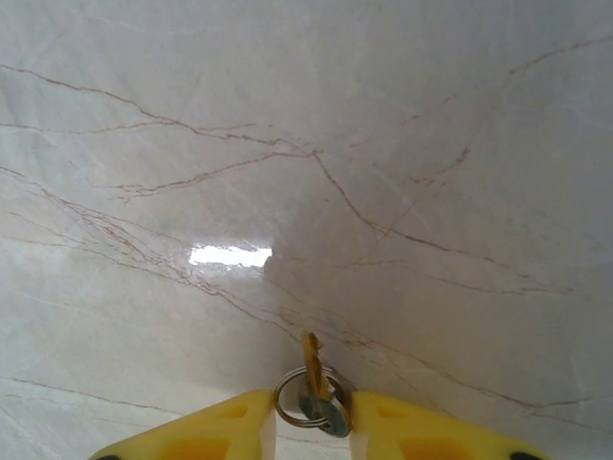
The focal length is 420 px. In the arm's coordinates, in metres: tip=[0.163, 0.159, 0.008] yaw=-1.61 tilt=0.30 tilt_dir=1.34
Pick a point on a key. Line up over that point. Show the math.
Key: pixel (312, 370)
Going straight down, the gripper lands at: (311, 410)
Offset right in the picture ≈ 0.000 m
Offset up in the picture ≈ 0.011 m
Picture right, in the arm's axes = (cos(yaw), sin(yaw)) = (cos(-1.61), sin(-1.61)) = (-0.039, -0.999)
Picture up, in the arm's axes = (-sin(yaw), cos(yaw)) = (0.999, -0.039)
Move = offset right × picture right + offset up × picture up = 0.000 × (-0.039, -0.999) + 0.011 × (0.999, -0.039) = (0.011, 0.000) m
Target = tip + move = (0.163, 0.159) + (0.011, 0.000) = (0.174, 0.159) m
Distance to move = √(0.011² + 0.000²) = 0.011 m
Lined up before the move (within 0.02 m)? 0.011 < 0.02, so yes
